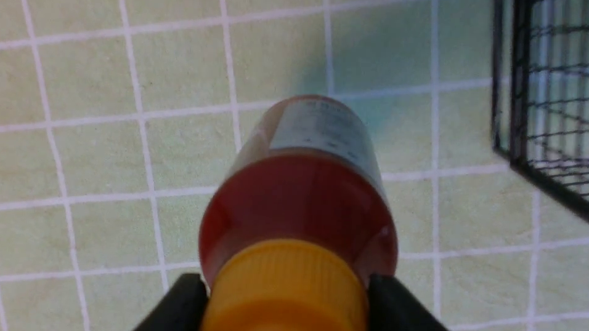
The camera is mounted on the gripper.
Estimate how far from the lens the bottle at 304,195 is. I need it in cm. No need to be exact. 13 cm.
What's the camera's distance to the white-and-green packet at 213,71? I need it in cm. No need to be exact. Can't see any white-and-green packet.
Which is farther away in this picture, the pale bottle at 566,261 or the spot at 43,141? Not visible.
